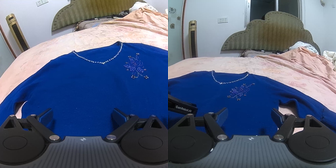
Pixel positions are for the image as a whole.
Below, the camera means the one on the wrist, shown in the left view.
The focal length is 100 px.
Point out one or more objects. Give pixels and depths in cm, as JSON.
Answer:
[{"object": "blue sweater", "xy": [84, 88], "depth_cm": 18.7}, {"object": "pink bed", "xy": [35, 57], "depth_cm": 44.6}]

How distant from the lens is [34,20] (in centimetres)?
105.9

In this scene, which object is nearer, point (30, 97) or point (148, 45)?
point (30, 97)

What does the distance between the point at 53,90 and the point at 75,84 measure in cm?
5.0

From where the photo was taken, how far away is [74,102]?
170 mm

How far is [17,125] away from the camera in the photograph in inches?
2.51

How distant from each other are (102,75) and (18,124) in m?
0.171

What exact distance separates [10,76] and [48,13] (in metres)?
1.211

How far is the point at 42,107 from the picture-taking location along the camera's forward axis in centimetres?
17.2

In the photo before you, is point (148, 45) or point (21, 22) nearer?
point (148, 45)

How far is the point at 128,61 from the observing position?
8.42 inches

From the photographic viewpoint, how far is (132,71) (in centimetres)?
18.5

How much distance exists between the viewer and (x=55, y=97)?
187 mm

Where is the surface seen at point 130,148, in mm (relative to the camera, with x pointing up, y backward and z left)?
(-40, -45, -29)

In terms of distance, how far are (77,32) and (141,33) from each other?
405 mm

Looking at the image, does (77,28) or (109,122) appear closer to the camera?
(109,122)

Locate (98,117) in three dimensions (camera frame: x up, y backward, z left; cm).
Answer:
(-5.2, -14.1, -2.2)

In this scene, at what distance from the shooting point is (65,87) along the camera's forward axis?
0.199 metres
